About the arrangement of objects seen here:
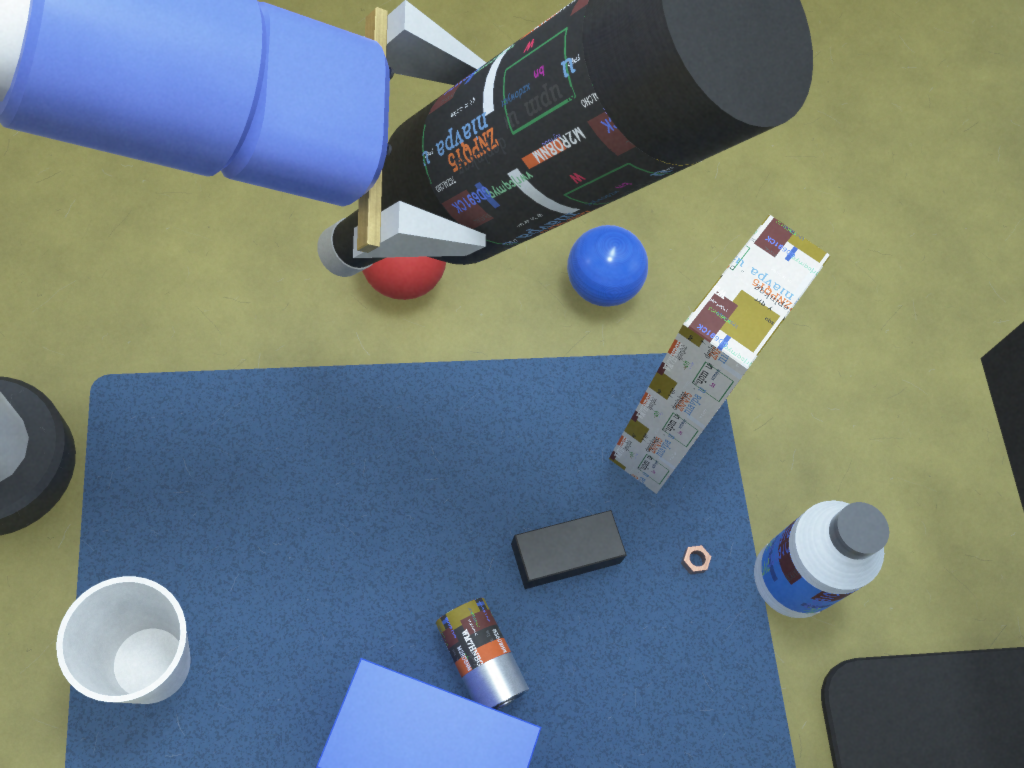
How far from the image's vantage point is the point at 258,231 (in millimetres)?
775

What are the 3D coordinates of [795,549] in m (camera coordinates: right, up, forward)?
(0.167, -0.097, 0.639)

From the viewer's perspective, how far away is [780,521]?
72.8 cm

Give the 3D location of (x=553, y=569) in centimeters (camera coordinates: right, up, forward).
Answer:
(2.6, -11.5, 67.3)

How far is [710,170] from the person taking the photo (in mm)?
841

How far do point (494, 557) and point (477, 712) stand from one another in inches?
5.00

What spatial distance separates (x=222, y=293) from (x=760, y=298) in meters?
0.380

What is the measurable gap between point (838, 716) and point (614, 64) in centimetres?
46.3

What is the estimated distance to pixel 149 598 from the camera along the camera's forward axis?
0.605m

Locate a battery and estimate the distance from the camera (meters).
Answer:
[482, 654], 0.636 meters

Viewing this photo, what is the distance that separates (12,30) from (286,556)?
1.296 feet

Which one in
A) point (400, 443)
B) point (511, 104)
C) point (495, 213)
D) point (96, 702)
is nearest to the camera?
point (511, 104)

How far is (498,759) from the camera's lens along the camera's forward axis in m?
0.578

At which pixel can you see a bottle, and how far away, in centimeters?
[590, 115], 39.1 centimeters

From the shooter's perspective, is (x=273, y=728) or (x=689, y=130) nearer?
(x=689, y=130)

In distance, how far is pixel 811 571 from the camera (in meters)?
0.631

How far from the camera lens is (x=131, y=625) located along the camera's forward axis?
0.637 meters

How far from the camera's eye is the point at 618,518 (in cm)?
71.5

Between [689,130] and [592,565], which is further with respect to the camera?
[592,565]
